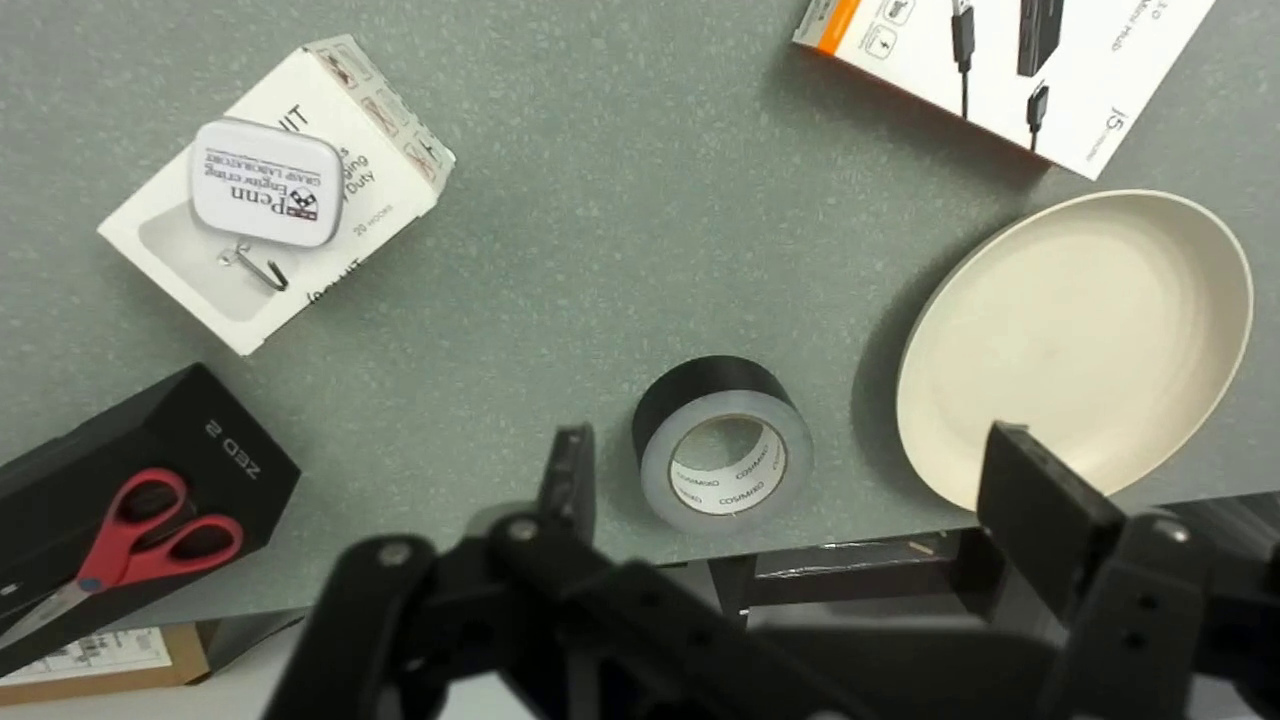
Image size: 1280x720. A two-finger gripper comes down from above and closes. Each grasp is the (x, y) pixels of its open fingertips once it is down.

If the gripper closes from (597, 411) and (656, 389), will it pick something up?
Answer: No

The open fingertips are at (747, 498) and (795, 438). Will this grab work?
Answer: No

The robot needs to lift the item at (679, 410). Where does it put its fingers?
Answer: [[626, 475], [683, 454]]

